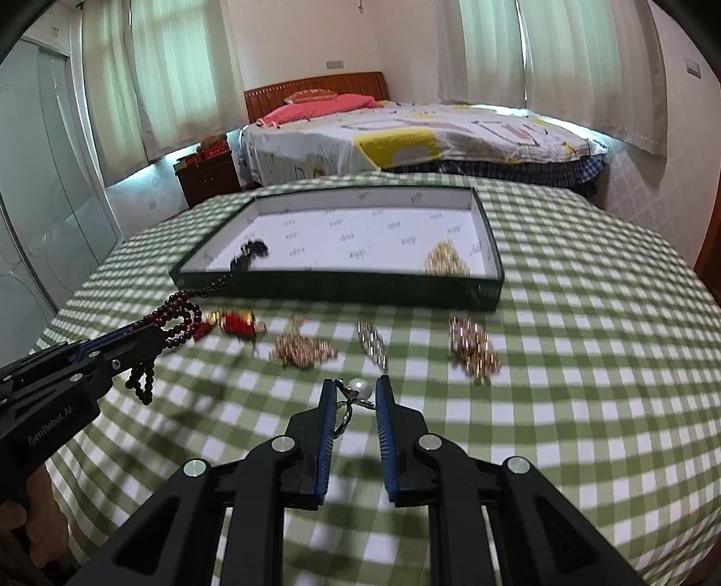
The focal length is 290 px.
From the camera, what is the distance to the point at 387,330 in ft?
0.706

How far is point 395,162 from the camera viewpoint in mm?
619

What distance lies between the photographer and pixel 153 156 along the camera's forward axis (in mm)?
1697

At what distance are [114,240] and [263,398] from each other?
2.688 metres

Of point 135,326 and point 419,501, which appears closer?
point 419,501

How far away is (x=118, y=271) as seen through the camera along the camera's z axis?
1.328 feet

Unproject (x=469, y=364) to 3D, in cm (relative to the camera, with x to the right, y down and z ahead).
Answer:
(7.2, 4.6, 17.7)

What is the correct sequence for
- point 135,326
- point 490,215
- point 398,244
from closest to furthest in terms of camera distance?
point 135,326 → point 398,244 → point 490,215

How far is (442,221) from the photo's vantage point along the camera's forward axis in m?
0.342

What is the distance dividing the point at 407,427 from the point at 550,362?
0.482 feet

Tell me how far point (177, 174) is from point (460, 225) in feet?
7.139

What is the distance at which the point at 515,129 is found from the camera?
0.892 metres

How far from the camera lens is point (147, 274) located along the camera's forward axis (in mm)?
361

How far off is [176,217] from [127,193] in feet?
6.949

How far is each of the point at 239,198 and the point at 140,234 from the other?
0.284m

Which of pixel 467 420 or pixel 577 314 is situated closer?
pixel 467 420

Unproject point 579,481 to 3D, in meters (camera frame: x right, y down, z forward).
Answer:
(0.124, 0.101, 0.101)

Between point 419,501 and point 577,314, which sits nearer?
point 419,501

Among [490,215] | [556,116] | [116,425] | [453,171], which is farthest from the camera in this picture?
[556,116]

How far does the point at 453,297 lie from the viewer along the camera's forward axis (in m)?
0.218

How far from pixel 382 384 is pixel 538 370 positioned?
12.8 cm

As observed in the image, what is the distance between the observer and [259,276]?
0.245 metres

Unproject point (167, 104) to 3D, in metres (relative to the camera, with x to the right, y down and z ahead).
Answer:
(-1.502, -1.553, 1.556)
